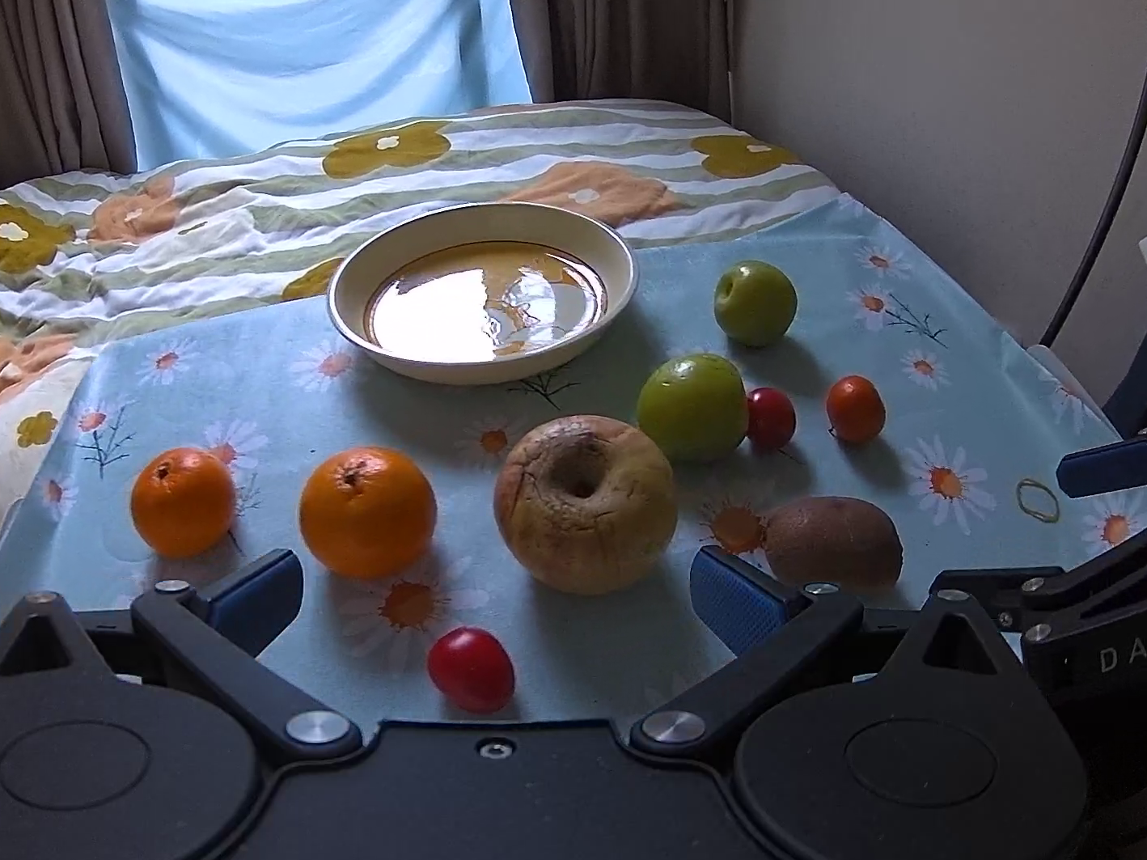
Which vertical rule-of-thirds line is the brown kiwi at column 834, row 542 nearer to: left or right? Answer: Right.
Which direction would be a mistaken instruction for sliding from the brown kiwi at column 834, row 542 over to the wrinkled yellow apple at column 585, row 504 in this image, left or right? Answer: Right.
